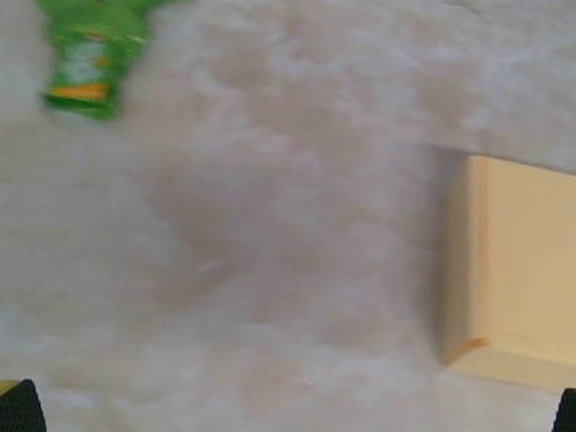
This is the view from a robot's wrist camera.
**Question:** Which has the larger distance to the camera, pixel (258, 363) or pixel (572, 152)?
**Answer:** Pixel (572, 152)

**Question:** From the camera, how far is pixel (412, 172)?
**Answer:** 312 mm

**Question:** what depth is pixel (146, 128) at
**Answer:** 306 mm

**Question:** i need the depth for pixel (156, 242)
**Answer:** 275 mm

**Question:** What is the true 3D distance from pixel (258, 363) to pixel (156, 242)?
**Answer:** 82 mm

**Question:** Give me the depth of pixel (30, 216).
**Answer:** 274 mm

